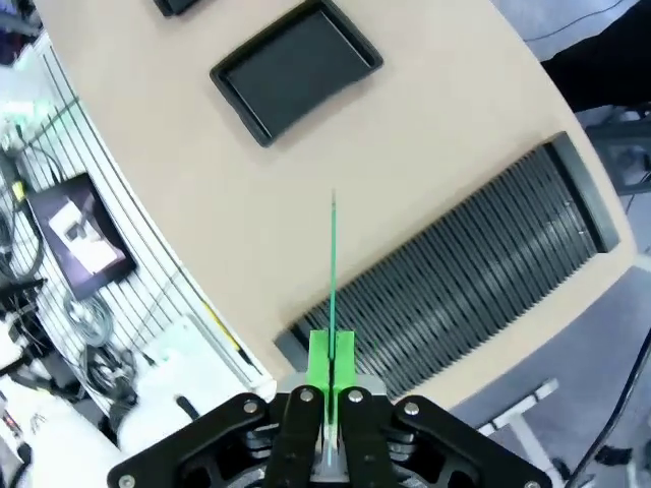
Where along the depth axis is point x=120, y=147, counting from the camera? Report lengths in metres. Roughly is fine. Estimated at 0.49 metres.
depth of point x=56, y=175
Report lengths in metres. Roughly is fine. Maybe 0.65 metres.
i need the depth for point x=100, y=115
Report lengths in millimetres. Point x=100, y=115 sits about 482 millimetres away.
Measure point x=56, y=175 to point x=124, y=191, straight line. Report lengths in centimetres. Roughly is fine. roughly 22 centimetres
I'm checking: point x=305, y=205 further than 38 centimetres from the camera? yes
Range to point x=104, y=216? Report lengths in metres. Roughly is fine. 0.64 metres, roughly.
